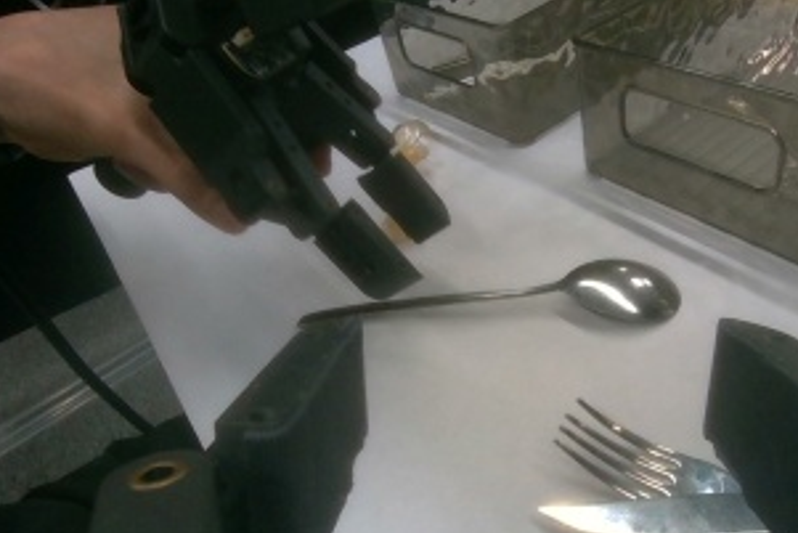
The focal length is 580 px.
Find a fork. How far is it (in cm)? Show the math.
Location: (642, 468)
Edges: (631, 496), (656, 446)
Size in pixels = sqrt((656 - 631)**2 + (496 - 446)**2) = 56 px
Actual size ~ 2.1 cm
Depth = focal length * actual size / size in pixels = 580 * 2.1 / 56 = 21.8 cm
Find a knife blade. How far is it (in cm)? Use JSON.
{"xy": [685, 518], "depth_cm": 18.5}
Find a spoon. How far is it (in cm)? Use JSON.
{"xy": [616, 287], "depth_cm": 25.7}
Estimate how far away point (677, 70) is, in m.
0.24
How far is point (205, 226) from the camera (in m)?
0.37
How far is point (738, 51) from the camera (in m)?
0.38
